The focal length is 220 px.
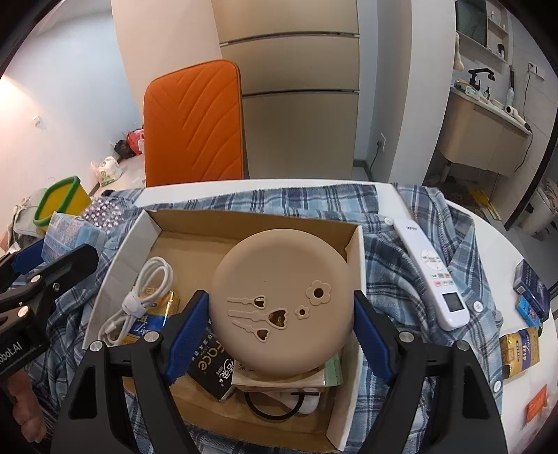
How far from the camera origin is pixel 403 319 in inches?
6.08

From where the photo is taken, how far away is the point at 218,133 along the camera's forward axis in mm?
398

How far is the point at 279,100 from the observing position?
73.0 centimetres

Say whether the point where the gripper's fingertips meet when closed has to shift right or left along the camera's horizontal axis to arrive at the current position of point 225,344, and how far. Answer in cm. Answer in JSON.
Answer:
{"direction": "left", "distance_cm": 3.0}

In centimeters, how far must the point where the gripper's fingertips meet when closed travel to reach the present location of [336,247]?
9.8

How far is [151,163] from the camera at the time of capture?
0.534 m

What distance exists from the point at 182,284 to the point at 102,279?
129 mm

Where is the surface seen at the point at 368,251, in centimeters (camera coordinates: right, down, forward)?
(9.1, 1.6, 20.3)

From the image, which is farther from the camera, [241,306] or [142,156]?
[142,156]

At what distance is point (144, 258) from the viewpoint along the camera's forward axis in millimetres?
220

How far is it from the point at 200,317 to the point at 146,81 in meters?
1.695

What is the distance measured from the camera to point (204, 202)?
288mm

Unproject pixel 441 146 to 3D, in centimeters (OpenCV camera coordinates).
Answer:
(93.2, -50.9, 88.8)

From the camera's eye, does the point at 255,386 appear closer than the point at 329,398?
Yes

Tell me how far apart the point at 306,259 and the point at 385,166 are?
1.221 metres

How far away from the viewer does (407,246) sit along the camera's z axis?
189 mm

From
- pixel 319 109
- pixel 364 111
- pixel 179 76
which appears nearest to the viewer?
pixel 179 76

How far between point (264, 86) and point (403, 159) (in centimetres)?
77.3

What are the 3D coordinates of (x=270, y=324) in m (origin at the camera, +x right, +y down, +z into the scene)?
(-0.004, 0.044, 0.100)

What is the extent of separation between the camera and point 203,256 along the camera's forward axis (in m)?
0.221

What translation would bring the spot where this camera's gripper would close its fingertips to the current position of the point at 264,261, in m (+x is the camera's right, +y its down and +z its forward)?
(-0.008, -0.023, -0.019)

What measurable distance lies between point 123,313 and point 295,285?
0.169m

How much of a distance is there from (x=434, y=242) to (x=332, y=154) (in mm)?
805

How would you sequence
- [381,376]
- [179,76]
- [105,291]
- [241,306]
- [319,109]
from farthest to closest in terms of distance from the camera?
[319,109] > [179,76] > [105,291] > [241,306] > [381,376]

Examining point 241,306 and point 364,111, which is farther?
point 364,111

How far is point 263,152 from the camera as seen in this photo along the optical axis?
3.063 ft

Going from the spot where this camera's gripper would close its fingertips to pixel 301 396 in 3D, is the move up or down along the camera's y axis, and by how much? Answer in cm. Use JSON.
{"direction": "down", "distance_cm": 7.4}
